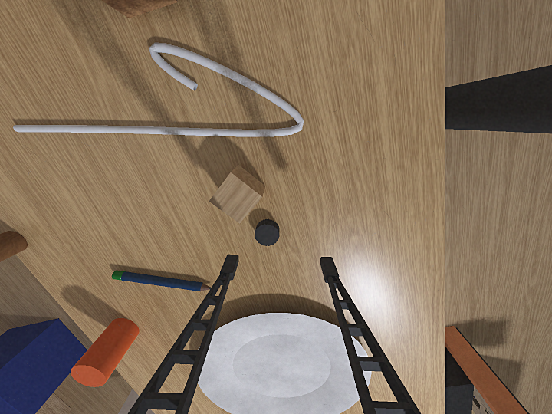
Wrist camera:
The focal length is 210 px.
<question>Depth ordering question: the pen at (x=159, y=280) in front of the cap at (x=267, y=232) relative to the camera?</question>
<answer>No.</answer>
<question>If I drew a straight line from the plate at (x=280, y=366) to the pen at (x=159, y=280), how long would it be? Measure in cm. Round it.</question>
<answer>22 centimetres.</answer>
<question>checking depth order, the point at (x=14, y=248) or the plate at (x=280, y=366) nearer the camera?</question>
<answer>The point at (x=14, y=248).</answer>
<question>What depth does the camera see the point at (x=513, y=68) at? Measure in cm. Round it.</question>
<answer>90 centimetres.</answer>
